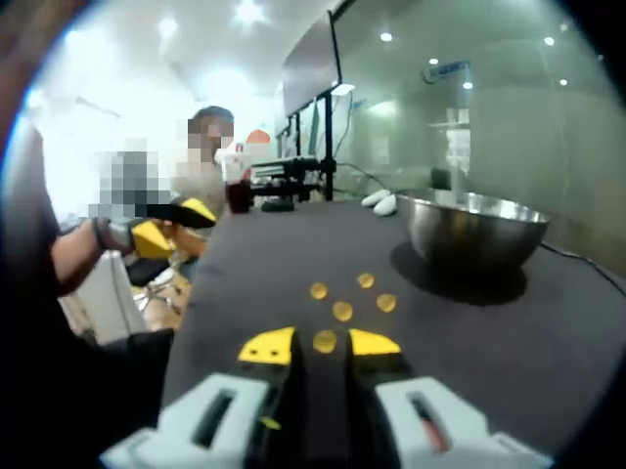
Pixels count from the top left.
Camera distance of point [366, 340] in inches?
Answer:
3.7 inches
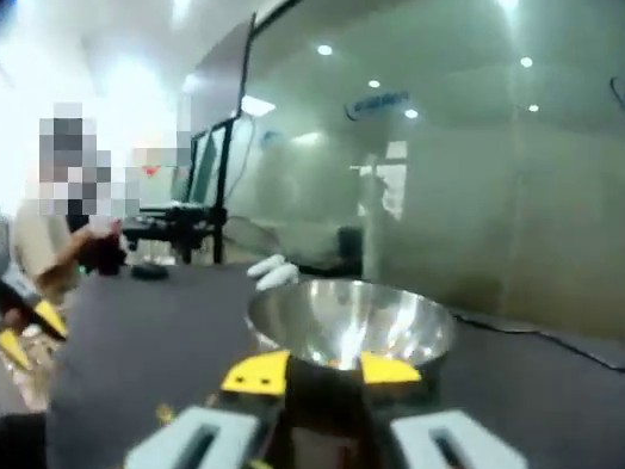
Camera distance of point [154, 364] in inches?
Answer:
8.5 inches
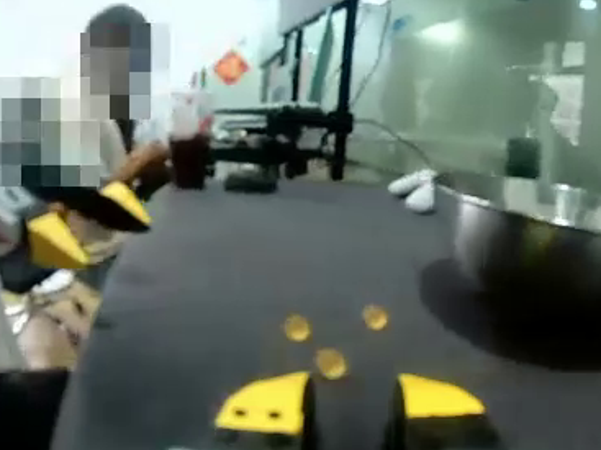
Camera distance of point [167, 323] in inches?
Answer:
8.1 inches
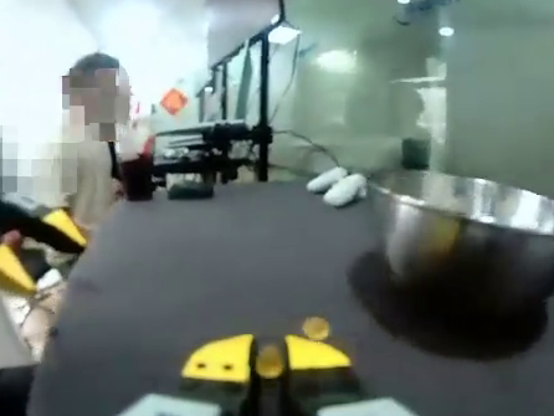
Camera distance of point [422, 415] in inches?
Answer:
3.2 inches
